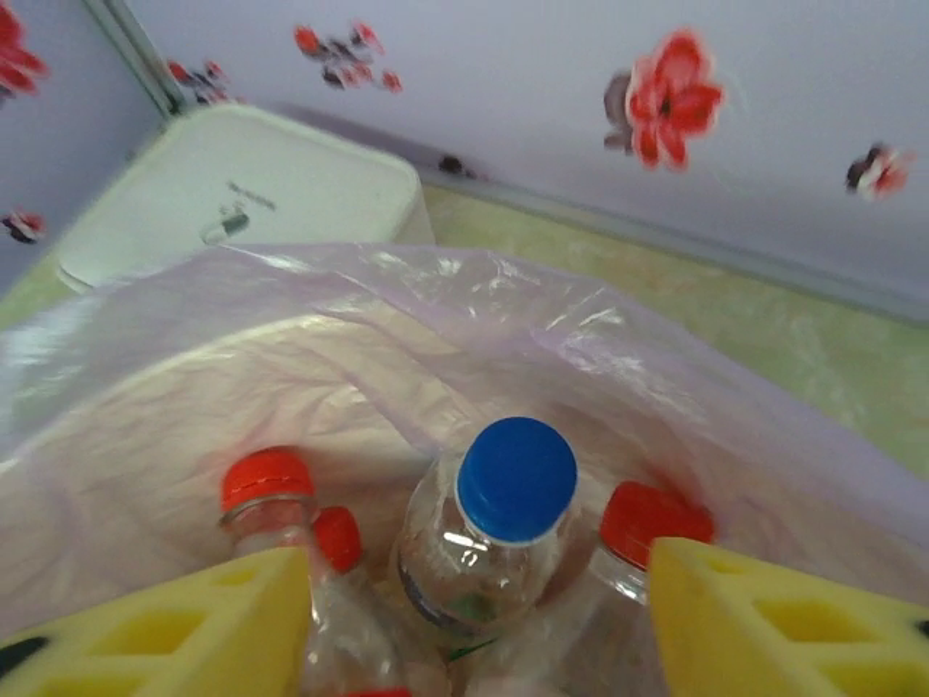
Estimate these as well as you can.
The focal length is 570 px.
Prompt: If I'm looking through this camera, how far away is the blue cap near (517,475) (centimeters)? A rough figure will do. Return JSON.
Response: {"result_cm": 15}

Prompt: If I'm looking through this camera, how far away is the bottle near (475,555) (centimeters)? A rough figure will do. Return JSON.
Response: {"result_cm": 17}

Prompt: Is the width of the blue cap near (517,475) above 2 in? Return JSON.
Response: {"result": false}

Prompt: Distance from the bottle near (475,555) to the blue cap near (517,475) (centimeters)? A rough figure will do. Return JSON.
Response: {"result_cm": 4}

